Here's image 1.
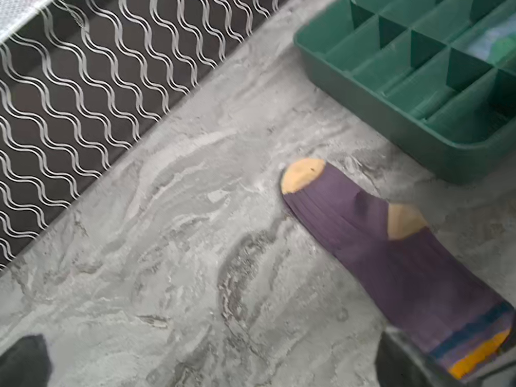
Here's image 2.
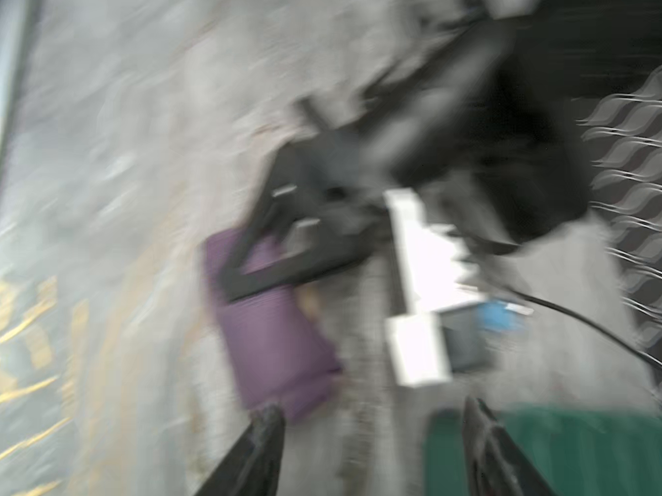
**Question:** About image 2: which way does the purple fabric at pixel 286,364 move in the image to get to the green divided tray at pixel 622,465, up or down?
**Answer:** Down

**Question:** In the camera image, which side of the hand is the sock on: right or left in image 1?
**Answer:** Right

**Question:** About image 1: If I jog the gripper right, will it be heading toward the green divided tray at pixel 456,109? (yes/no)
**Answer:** Yes

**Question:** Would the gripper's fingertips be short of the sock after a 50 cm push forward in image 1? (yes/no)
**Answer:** No

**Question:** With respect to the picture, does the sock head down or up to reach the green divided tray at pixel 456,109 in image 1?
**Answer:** Up

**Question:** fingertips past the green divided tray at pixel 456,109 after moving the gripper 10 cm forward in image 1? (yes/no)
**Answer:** No

